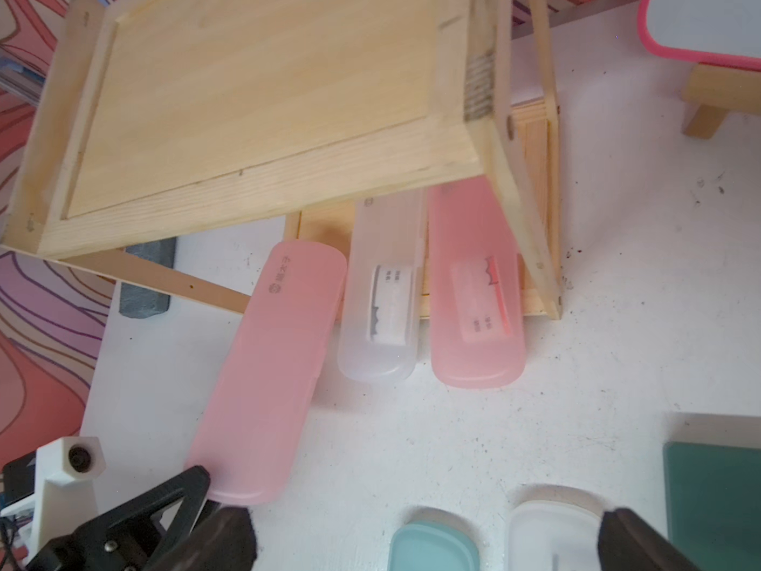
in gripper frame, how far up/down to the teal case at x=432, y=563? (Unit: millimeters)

202 mm down.

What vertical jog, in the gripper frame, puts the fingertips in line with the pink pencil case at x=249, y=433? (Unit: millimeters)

102 mm down.

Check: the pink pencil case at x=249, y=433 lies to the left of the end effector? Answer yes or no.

Yes.

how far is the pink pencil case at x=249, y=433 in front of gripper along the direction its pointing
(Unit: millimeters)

About 145 mm.

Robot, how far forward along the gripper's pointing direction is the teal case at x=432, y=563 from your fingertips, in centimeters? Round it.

About 12 cm.

